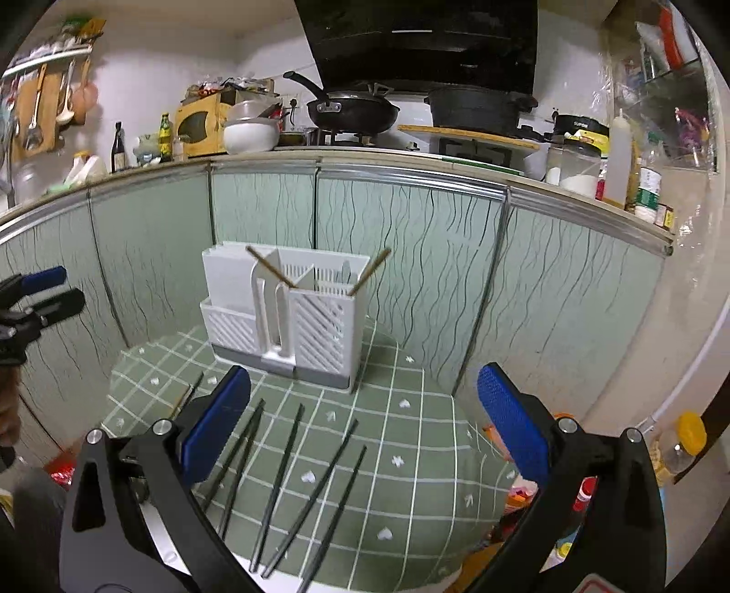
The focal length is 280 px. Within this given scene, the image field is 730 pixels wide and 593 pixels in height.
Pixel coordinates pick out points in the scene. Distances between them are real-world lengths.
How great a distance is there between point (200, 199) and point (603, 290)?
118.0cm

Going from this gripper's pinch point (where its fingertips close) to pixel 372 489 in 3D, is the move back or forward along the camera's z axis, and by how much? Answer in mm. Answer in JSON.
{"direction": "forward", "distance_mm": 132}

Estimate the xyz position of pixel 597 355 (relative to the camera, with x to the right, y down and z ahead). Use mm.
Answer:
(573, 155, 493)

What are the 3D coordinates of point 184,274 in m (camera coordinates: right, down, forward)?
(-0.614, -0.060, 0.828)

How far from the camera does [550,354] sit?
549mm

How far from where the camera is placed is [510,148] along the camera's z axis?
64.9 cm

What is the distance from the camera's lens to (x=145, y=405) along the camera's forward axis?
0.997 ft

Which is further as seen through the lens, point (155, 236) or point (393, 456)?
point (155, 236)

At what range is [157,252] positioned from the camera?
2.319 ft

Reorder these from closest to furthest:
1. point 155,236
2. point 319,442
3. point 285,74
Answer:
point 319,442, point 285,74, point 155,236

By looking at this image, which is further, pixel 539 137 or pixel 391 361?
pixel 539 137

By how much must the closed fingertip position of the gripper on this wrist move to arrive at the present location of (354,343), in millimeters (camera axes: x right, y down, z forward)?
(-10, 28, 220)

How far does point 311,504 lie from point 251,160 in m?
0.819

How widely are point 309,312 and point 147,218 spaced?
2.287 feet

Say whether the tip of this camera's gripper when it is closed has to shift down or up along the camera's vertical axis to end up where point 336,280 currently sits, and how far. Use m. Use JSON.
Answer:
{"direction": "up", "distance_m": 0.053}

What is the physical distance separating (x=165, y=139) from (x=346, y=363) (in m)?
1.374

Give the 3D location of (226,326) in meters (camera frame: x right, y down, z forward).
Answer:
(-0.199, 0.052, 0.378)

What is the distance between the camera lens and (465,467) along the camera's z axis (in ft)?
0.911

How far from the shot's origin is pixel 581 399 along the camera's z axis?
548 millimetres

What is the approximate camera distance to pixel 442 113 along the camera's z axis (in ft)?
2.249

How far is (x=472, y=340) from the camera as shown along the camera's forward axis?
63.3cm

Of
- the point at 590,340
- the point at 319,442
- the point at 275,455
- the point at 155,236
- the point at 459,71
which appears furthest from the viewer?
the point at 459,71

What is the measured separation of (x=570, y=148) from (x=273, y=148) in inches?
32.75

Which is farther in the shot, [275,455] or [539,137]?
[539,137]

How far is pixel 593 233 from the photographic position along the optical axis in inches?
16.44

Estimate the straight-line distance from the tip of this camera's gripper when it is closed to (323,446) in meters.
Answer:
0.241

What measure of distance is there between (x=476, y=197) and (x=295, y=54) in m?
1.290
